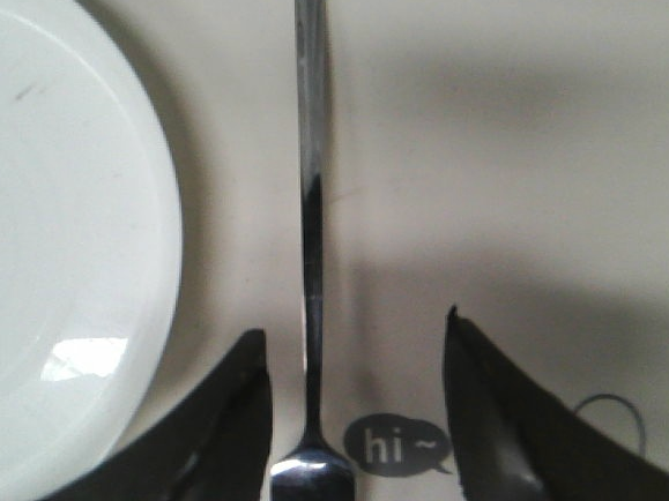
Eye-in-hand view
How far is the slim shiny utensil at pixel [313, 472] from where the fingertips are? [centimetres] 6.0 cm
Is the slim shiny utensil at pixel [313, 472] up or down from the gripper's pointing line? down
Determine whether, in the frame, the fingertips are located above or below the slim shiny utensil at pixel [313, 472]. above
